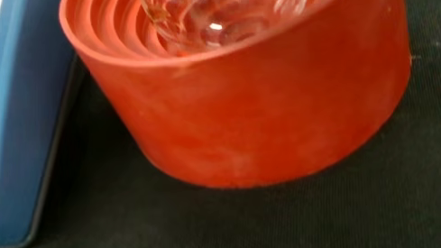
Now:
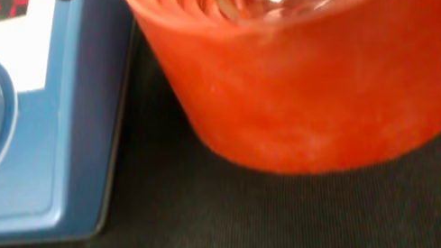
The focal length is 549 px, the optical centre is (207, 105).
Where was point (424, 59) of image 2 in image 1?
[327, 86]
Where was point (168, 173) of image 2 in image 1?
[105, 189]
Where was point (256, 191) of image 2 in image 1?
[182, 208]
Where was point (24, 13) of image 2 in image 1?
out of view
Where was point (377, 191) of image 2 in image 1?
[289, 209]
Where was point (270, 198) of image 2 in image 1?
[193, 215]
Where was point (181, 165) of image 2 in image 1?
[118, 181]
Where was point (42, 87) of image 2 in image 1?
out of view
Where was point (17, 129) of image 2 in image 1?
out of view
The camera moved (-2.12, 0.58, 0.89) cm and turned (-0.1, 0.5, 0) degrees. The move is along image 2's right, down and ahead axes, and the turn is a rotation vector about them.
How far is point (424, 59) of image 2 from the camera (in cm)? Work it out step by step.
In image 1: (327, 86)
Lens distortion: small
With the camera's turn undone = (327, 86) rotated by (0.1, -0.5, 0) degrees = (322, 85)
Shift in x = 322 - 424 = -102 px
Pixels from centre = 322 - 207 = 115 px
Depth = (focal length * move right - pixels from centre * move ahead) / shift = (549 * (-2.12) - 115 * 0.89) / (-102) = (-1163.88 - 102.35) / (-102) = -1266.23 / (-102) = 12.4 cm
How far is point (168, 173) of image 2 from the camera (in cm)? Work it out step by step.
In image 1: (105, 189)
Lens distortion: small
With the camera's turn undone = (105, 189) rotated by (0.1, -0.5, 0) degrees = (100, 188)
Shift in x = 100 - 168 = -68 px
Pixels from centre = 100 - 207 = -107 px
Depth = (focal length * move right - pixels from centre * move ahead) / shift = (549 * (-2.12) - (-107) * 0.89) / (-68) = (-1163.88 - (-95.23)) / (-68) = -1068.65 / (-68) = 15.7 cm
